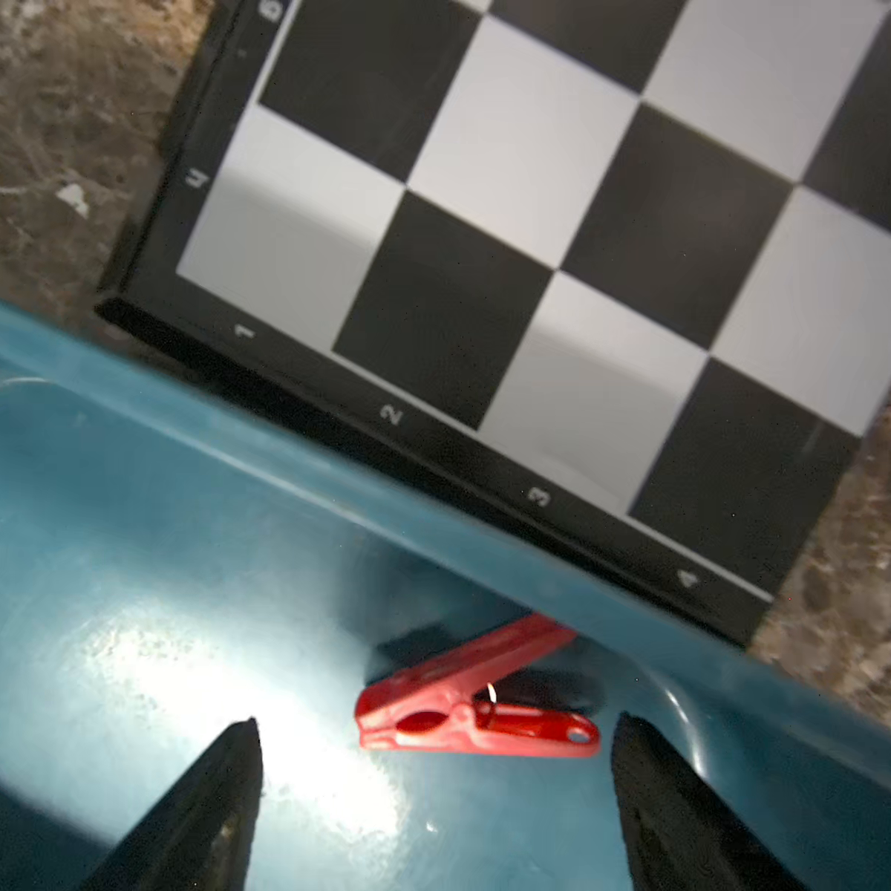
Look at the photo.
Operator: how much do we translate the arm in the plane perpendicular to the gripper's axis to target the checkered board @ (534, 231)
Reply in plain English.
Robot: 0.019 m to the right and 0.081 m up, then it's aligned.
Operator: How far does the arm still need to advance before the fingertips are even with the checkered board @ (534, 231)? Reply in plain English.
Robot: Roughly 0.038 m ahead of the tips.
